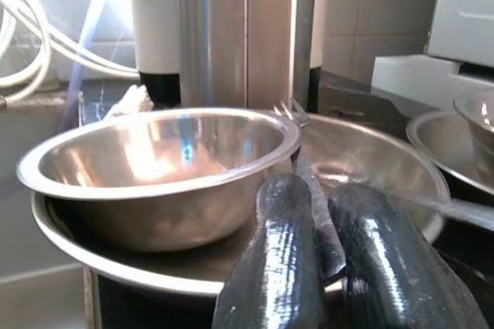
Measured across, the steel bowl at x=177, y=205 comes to 0.090 meters.
